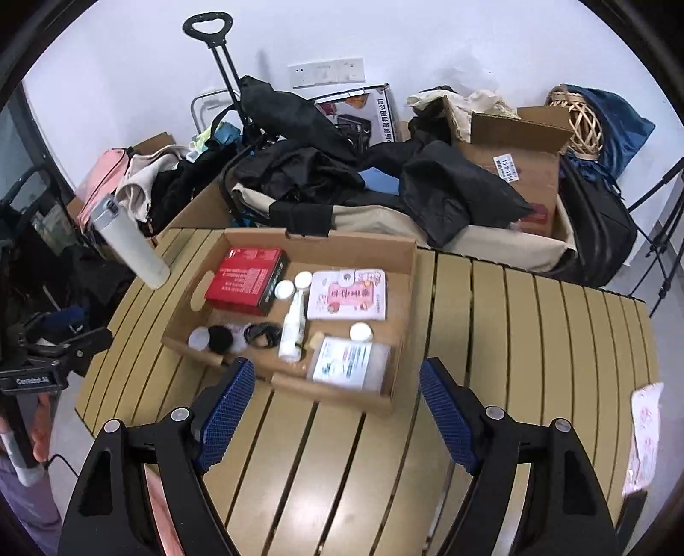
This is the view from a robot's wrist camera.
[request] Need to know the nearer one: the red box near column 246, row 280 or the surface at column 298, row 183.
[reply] The red box near column 246, row 280
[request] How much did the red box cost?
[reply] Can't tell from the photo
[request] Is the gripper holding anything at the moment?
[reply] No, its two fingers are open with nothing between them.
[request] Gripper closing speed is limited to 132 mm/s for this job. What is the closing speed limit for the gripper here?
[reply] 132 mm/s
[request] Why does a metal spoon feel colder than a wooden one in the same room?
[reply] Metal conducts heat away from your hand faster than wood does.
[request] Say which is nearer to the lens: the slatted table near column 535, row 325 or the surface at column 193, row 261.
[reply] The slatted table near column 535, row 325
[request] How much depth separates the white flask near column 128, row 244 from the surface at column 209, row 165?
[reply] Around 26.5cm
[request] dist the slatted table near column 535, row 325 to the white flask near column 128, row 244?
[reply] Around 69.3cm
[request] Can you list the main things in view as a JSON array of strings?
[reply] ["slatted table", "shallow cardboard box", "red box", "pink printed packet", "white bottle", "tall pale bottle", "black bags and cloth", "wall sockets", "gripper fingers"]
